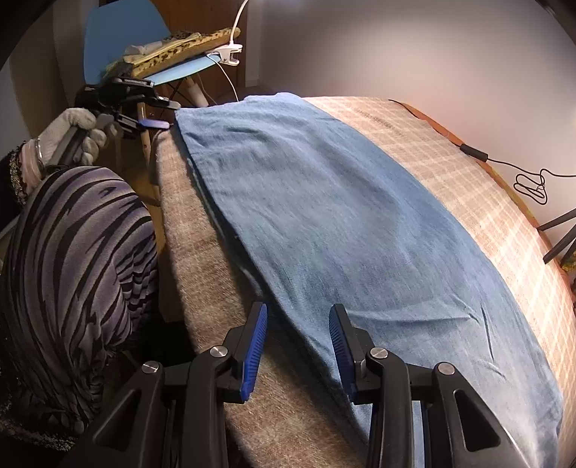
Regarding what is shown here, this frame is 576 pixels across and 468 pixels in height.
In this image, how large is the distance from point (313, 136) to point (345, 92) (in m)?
0.63

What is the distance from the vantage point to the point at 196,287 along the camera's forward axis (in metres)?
0.16

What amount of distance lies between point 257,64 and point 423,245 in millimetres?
1553

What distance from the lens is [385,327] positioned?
0.470 feet

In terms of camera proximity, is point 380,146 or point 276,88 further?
point 276,88

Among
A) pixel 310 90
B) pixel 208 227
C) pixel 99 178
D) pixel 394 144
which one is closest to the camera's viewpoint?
pixel 99 178

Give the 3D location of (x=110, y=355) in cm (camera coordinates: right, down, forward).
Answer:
(-15.9, 10.5, 13.9)

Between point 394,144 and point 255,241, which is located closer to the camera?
point 255,241

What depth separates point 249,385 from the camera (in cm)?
7.0

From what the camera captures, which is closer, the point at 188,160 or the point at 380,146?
the point at 188,160

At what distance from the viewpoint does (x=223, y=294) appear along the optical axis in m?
0.16

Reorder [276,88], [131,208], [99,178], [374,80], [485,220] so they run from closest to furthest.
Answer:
[99,178] < [131,208] < [485,220] < [374,80] < [276,88]

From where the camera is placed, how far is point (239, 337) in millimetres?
87

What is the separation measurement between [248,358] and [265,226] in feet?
0.41

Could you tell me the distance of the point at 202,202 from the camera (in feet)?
0.71

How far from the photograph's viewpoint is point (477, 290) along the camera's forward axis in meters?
0.16

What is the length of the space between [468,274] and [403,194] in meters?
0.11

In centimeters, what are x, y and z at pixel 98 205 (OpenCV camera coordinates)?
(-12.0, -2.0, 10.9)

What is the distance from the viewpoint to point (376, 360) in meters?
0.07

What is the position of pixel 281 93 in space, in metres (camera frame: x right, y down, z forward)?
(-0.013, -0.282, 0.403)

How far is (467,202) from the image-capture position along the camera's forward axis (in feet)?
0.84

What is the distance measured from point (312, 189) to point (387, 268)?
0.10 m

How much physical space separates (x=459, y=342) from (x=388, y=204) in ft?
0.49
